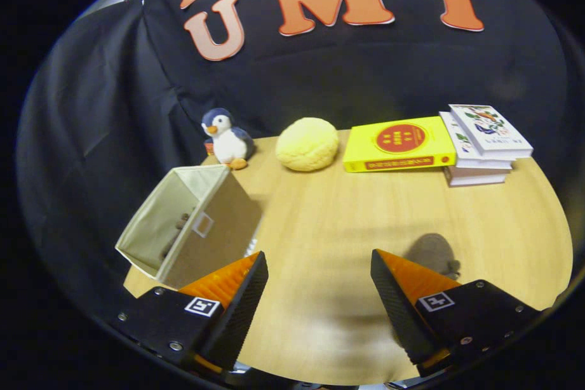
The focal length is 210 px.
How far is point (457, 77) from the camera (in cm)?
49.1
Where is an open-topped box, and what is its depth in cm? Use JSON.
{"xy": [225, 227], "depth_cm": 34.6}
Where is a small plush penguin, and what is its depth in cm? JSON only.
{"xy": [234, 147], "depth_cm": 63.7}
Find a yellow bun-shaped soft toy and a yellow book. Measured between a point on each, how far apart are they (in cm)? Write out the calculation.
Yellow bun-shaped soft toy: at (307, 143), depth ≈ 50.7 cm
Yellow book: at (409, 143), depth ≈ 47.4 cm
Gap across the image ≈ 24.9 cm
Depth gap = 50.7 - 47.4 = 3.3 cm
Distance = √(gap across the image² + depth gap²) = √(24.9² + 3.3²) = 25.1 cm
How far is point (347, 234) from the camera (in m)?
0.390
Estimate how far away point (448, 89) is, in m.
0.532
